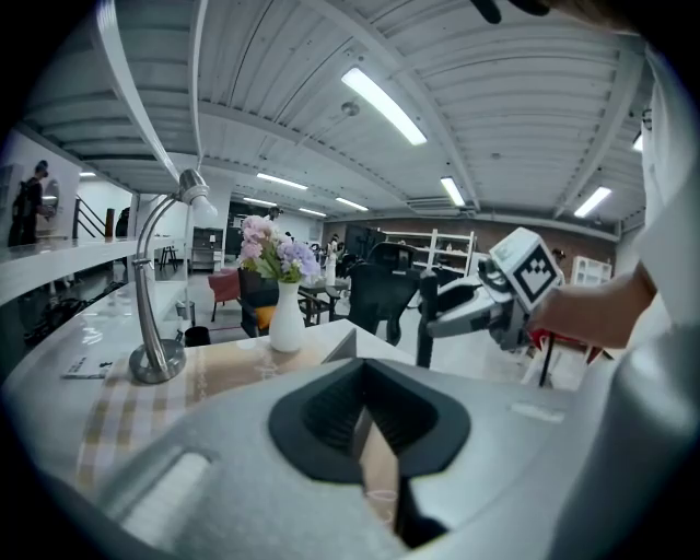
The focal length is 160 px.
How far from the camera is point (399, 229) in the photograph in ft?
16.785

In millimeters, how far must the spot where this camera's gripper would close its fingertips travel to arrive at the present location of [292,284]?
346

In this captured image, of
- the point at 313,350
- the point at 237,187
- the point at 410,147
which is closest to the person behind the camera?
the point at 313,350

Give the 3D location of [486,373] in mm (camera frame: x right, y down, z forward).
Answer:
(1487, 1101, 1442)

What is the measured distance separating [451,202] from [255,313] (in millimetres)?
4728

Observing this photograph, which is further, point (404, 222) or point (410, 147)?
point (404, 222)

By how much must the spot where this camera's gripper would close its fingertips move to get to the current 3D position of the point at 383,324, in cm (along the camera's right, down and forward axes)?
(17.9, 26.9, 99.7)

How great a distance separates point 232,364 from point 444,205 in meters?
4.944

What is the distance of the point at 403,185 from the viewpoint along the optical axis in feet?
12.024

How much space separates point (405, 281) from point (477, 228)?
4197 millimetres

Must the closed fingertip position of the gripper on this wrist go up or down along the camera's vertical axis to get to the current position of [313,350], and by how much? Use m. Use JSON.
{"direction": "down", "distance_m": 0.164}

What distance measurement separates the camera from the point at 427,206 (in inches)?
163.81

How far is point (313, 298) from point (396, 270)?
2.331ft

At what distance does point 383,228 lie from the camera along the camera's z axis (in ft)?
18.045

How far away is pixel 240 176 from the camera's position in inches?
141.50

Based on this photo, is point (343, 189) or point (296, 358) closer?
point (296, 358)

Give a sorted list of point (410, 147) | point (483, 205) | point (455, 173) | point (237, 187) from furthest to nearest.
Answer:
point (237, 187), point (483, 205), point (455, 173), point (410, 147)

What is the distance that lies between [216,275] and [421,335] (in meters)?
2.371

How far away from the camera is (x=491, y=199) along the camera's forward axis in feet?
10.122

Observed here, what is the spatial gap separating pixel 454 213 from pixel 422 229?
1025 millimetres

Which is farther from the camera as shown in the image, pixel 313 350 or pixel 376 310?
pixel 376 310

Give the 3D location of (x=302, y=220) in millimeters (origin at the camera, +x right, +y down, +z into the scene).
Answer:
(-1667, -1780, 4822)

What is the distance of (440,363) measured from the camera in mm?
1668

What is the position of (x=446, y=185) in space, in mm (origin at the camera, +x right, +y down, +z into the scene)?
(1607, -1645, 2497)

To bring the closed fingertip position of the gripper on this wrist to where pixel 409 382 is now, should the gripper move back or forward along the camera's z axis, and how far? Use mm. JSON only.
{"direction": "back", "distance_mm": 39}

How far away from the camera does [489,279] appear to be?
190 mm

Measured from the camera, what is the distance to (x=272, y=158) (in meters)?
2.869
